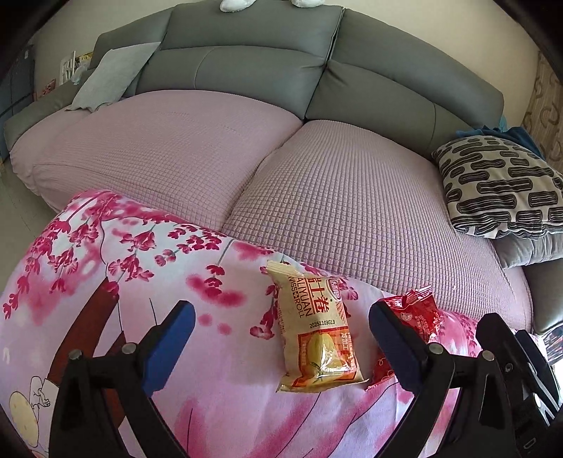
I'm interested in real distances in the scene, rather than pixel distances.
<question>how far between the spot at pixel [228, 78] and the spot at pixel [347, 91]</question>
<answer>39.1 cm</answer>
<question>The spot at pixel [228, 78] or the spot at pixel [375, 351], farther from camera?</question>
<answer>The spot at pixel [228, 78]</answer>
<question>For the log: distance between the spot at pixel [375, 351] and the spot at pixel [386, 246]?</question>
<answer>13.4 cm</answer>
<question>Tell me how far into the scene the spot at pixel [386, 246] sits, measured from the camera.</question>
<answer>24.6 cm</answer>
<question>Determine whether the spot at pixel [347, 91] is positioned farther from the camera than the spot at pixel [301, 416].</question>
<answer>Yes</answer>
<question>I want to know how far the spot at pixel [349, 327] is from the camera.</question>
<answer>16.8 cm</answer>
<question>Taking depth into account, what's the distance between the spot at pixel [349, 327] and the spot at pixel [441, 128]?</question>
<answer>71.4 cm</answer>
